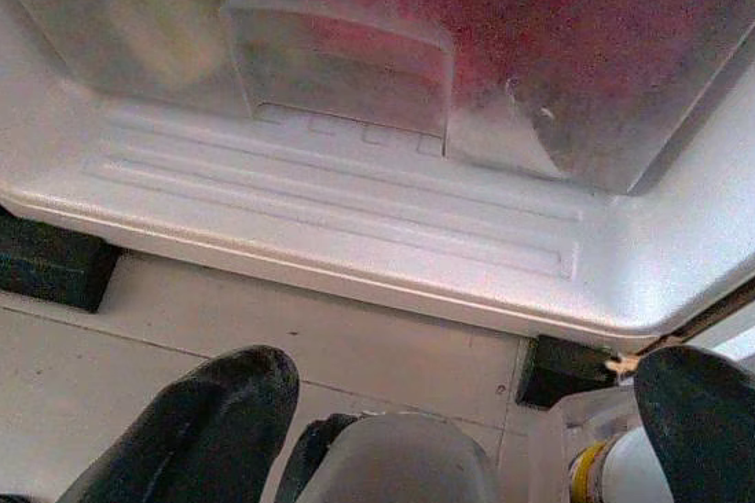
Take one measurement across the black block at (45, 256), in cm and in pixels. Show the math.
True size ≈ 7.1 cm
Endpoints: (33, 296), (54, 227)
Apparent size = √((54 − 33)² + (296 − 227)²) = 72 px
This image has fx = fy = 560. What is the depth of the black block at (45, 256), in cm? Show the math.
Distance from the camera = focal length × true size / apparent size = 560 × 7.1 / 72 = 55.2 cm
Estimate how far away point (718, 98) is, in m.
0.359
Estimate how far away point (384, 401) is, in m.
0.516
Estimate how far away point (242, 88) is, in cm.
45.5
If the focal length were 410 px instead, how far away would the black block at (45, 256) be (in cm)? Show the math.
Distance from the camera = focal length × true size / apparent size = 410 × 7.1 / 72 = 40.4 cm
